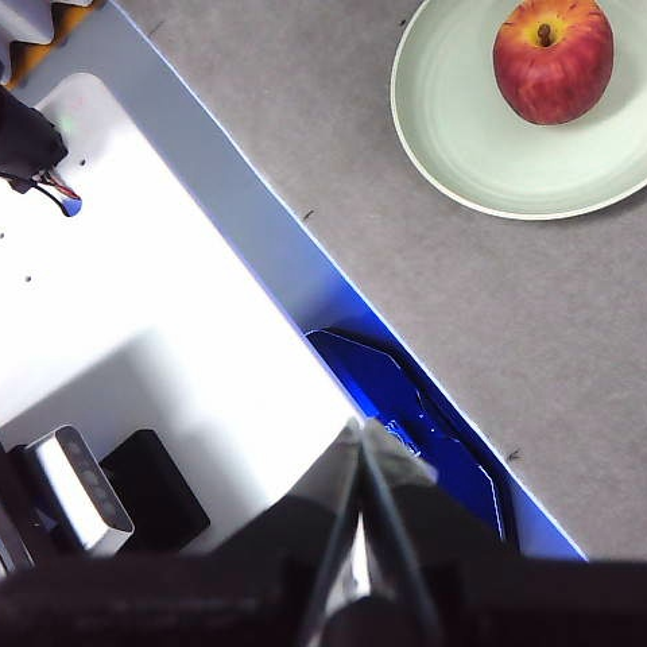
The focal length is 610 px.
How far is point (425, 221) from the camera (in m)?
0.42
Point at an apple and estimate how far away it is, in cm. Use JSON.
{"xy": [554, 50], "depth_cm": 34.3}
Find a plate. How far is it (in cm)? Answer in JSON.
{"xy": [500, 165], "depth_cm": 41.2}
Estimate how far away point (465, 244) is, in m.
0.41
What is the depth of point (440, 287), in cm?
41.0
